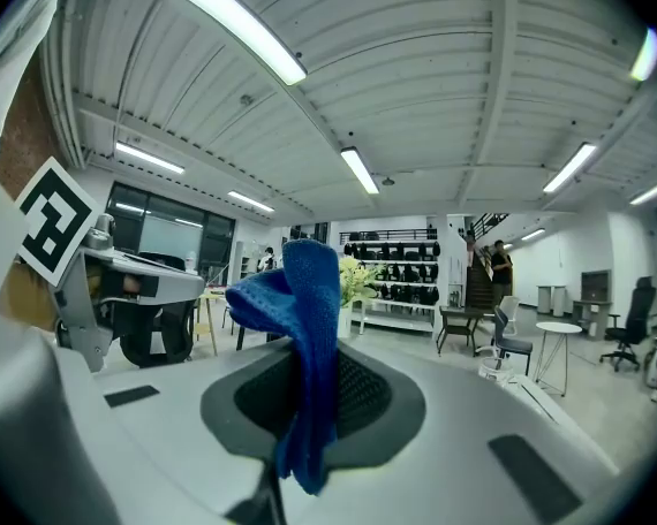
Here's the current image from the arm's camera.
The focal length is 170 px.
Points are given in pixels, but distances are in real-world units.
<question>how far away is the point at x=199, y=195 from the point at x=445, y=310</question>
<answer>559cm.</answer>
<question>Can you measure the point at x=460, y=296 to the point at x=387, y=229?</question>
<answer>271cm.</answer>
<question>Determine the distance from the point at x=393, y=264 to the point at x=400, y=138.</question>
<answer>216cm.</answer>
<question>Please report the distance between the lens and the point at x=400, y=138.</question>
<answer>183cm.</answer>
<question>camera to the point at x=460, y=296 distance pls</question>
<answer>407cm.</answer>
